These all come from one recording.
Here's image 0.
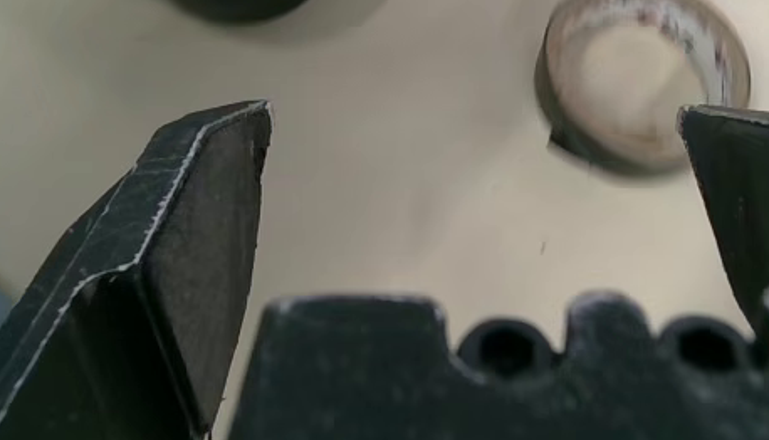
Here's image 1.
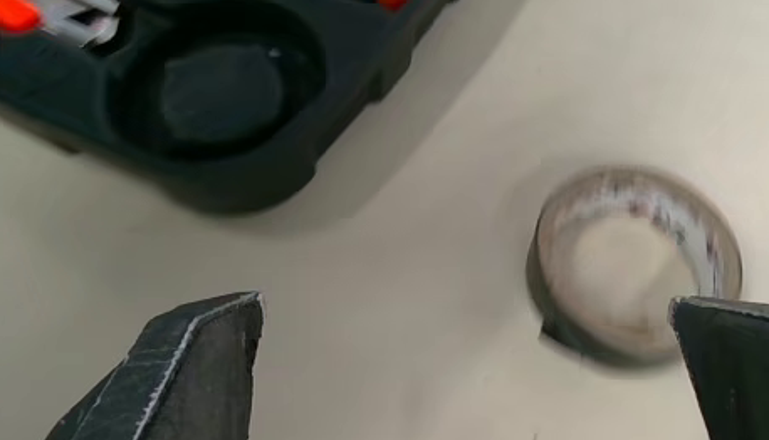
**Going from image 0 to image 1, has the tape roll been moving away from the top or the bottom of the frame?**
the top

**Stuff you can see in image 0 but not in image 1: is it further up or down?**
down

